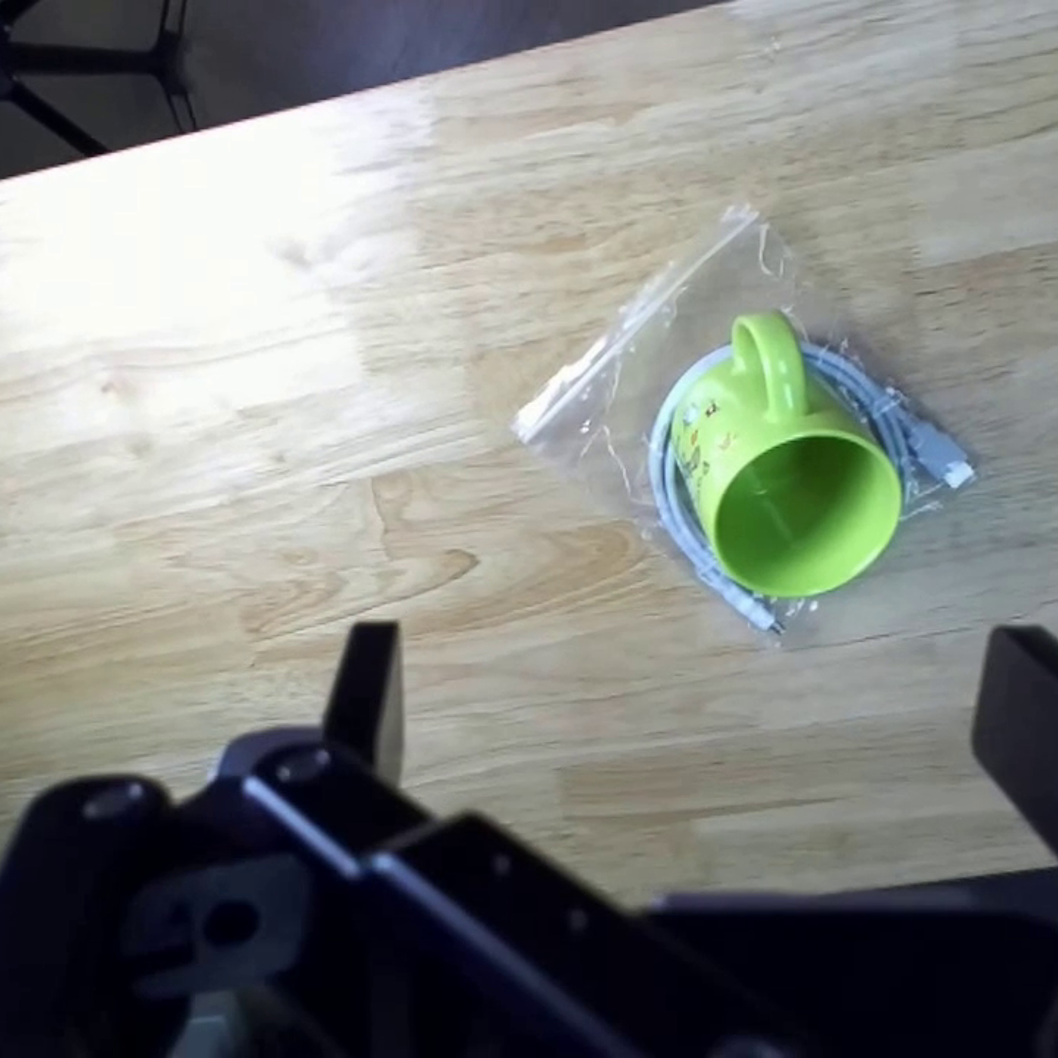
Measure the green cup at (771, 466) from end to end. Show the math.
Actual size: about 11.8 cm
Endpoints: (704, 375), (852, 576)
Size in pixels = sqrt((852 - 704)^2 + (576 - 375)^2) = 250 px
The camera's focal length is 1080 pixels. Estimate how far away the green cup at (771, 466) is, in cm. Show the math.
Distance from the camera = focal length * actual size / size in pixels = 1080 * 11.8 / 250 = 51.0 cm
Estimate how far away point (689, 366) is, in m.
0.544
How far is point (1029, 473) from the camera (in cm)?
56.4
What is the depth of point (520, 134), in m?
0.519
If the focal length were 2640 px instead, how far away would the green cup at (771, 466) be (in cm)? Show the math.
Distance from the camera = focal length * actual size / size in pixels = 2640 * 11.8 / 250 = 124.6 cm
